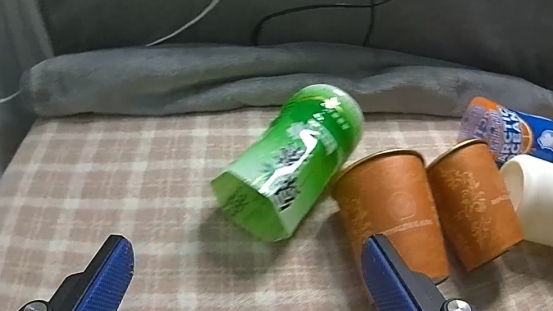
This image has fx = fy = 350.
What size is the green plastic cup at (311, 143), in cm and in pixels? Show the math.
True size ≈ 12.3 cm
Endpoints: (236, 224), (353, 99)
Size in the image = sqrt((353 - 236)^2 + (224 - 99)^2) = 171 px
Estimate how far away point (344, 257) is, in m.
0.223
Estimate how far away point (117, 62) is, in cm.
29.0
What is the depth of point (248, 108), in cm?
32.8
